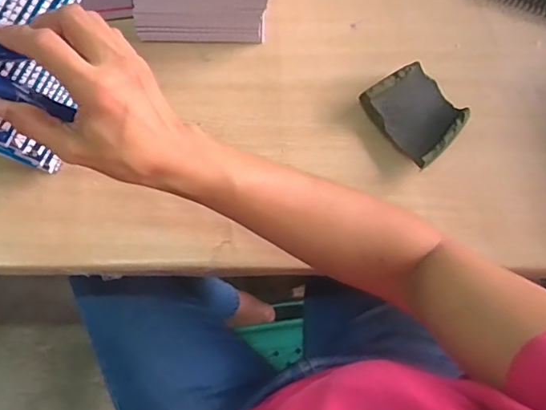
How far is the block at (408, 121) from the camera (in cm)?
48.6
